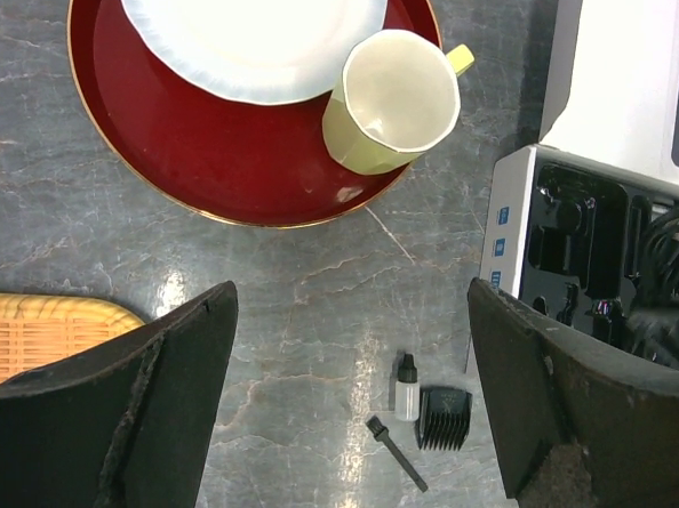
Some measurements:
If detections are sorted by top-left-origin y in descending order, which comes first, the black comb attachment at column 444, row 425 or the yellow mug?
The black comb attachment
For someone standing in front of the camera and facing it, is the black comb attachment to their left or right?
Left
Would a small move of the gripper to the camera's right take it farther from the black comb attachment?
No
